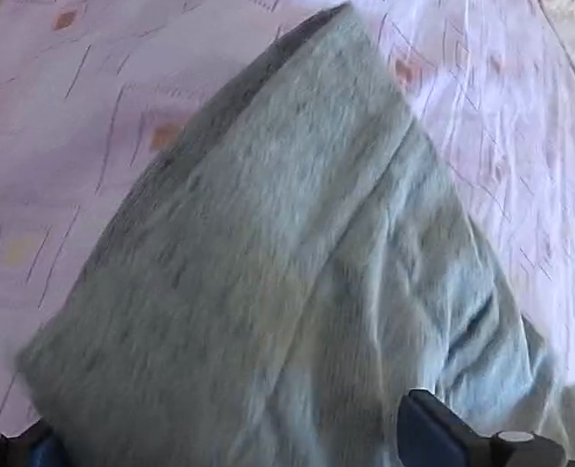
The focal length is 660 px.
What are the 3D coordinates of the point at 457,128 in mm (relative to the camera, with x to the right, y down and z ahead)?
(71, -44, 268)

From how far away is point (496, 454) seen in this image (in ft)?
0.32

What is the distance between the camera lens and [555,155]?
0.41 meters

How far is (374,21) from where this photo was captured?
23.4cm

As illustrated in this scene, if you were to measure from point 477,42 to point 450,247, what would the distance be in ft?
0.60

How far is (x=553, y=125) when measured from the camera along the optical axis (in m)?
0.43

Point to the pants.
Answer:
[285, 276]

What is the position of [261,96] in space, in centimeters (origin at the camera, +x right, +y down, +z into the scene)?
(-0.6, -3.3, 15.9)

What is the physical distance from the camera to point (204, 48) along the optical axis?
187mm

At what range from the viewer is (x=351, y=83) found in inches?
6.79

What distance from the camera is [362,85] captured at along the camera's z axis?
175mm

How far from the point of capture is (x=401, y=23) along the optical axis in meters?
0.25
